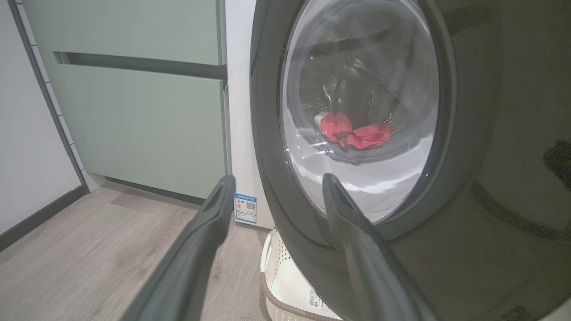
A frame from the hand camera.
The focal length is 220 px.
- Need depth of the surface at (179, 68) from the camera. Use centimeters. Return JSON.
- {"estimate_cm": 54.0}
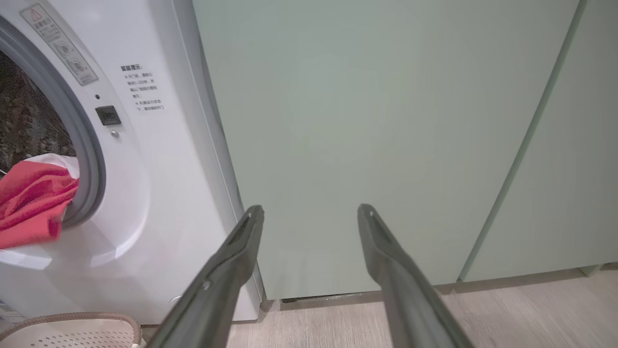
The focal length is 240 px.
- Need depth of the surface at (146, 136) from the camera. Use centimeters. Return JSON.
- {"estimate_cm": 28.2}
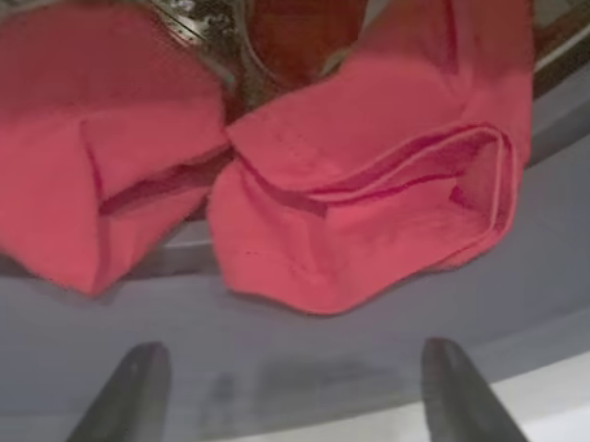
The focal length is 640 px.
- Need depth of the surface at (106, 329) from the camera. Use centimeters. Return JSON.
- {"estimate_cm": 20.2}
